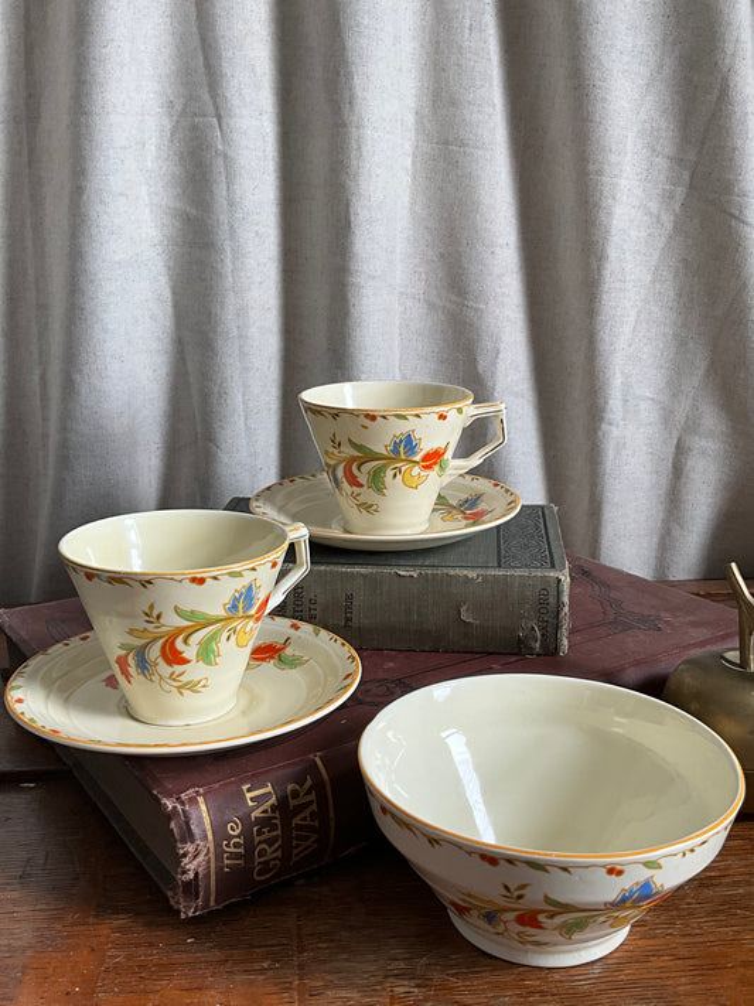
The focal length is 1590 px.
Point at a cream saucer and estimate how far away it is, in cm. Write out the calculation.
Pixel: (444, 519)
Opposite edges: (252, 511), (515, 511)
Size in pixels = 515 - 252 = 263 px
Actual size ≈ 13.3 cm
Distance = focal length · actual size / size in pixels = 1590 · 13.3 / 263 = 80.4 cm
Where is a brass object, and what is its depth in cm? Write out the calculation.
Pixel: (725, 686)
Opposite edges: (727, 565), (744, 811)
Size in pixels = √((744 - 727)² + (811 - 565)²) = 247 px
Actual size ≈ 10.3 cm
Distance = focal length · actual size / size in pixels = 1590 · 10.3 / 247 = 66.3 cm
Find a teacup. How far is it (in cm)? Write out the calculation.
Pixel: (180, 603)
Opposite edges: (120, 685), (245, 515)
Size in pixels = √((245 - 120)² + (685 - 515)²) = 211 px
Actual size ≈ 8.5 cm
Distance = focal length · actual size / size in pixels = 1590 · 8.5 / 211 = 64.1 cm
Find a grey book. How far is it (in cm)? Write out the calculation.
Pixel: (444, 590)
Opposite edges: (277, 607), (569, 585)
Size in pixels = √((569 - 277)² + (607 - 585)²) = 293 px
Actual size ≈ 13.6 cm
Distance = focal length · actual size / size in pixels = 1590 · 13.6 / 293 = 73.8 cm
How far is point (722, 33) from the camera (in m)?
0.903
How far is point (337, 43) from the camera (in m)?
0.866
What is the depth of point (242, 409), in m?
0.924
